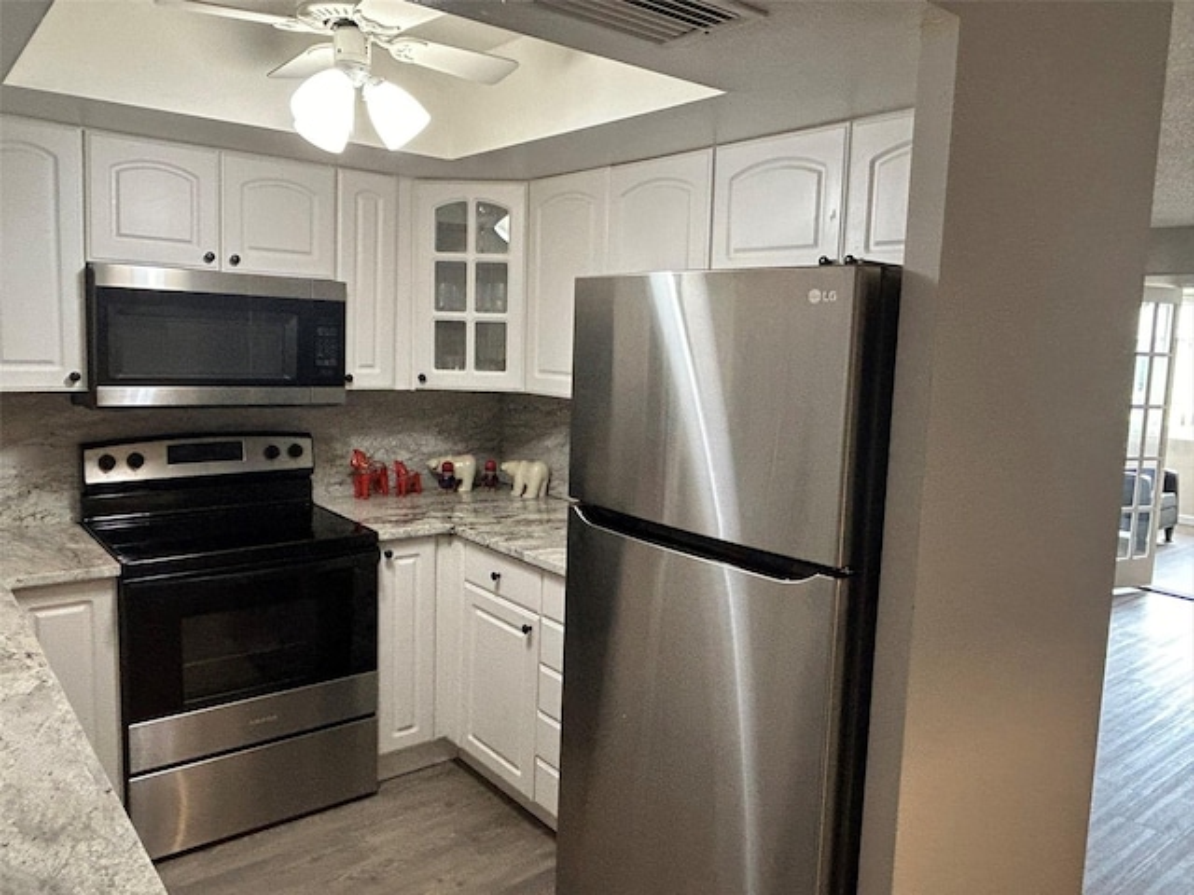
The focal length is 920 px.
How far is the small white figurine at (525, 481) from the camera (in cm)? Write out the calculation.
Opposite edges: (501, 471), (550, 471)
Physical span ≈ 18.7 cm
Span in the image = 550 − 501 = 49 px
Distance = focal length × physical span ÷ span in the image = 920 × 18.7 ÷ 49 = 351.1 cm
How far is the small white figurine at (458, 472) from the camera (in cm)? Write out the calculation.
Opposite edges: (428, 466), (477, 466)
Physical span ≈ 19.2 cm
Span in the image = 477 − 428 = 49 px
Distance = focal length × physical span ÷ span in the image = 920 × 19.2 ÷ 49 = 360.5 cm
